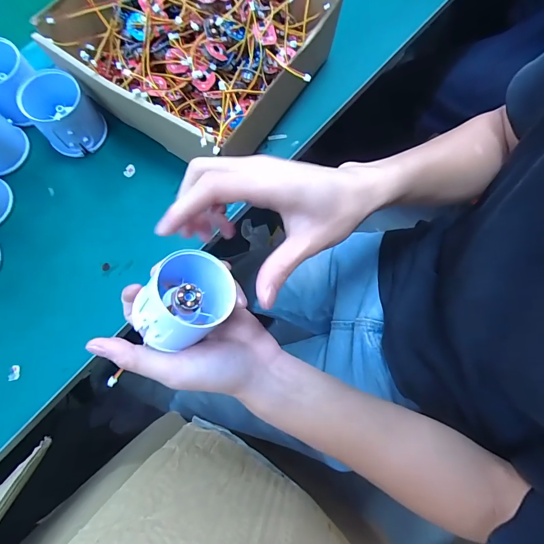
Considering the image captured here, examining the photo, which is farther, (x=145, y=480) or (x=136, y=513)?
(x=145, y=480)

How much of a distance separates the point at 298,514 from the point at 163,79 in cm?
39.5

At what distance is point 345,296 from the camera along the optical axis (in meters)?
0.483

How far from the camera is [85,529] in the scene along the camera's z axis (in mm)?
191

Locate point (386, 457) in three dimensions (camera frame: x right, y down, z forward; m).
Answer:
(0.088, 0.141, 0.262)

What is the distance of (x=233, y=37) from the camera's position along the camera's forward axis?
30.3cm

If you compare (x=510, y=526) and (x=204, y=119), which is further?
(x=204, y=119)

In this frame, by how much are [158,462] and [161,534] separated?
0.188 ft

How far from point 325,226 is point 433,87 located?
63.7 cm

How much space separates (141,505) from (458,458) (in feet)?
0.785

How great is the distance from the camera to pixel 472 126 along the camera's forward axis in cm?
34.5

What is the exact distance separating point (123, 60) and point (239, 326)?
0.919ft

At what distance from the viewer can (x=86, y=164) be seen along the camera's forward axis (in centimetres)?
33.3

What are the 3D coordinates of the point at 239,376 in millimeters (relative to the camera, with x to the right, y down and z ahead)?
(-22, 70, 232)

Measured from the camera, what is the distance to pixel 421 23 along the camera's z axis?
388 millimetres

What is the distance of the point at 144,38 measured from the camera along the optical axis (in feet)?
1.015

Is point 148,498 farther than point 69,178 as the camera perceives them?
No

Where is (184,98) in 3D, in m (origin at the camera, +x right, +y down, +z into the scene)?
(-0.081, -0.161, 0.320)

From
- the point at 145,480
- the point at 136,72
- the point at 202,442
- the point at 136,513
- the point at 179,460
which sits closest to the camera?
the point at 136,513

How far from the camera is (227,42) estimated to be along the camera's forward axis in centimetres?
30.5

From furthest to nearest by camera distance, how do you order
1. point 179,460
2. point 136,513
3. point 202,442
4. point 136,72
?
point 136,72 > point 202,442 > point 179,460 > point 136,513

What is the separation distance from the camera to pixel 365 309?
0.453m

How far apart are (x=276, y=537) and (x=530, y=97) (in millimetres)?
401
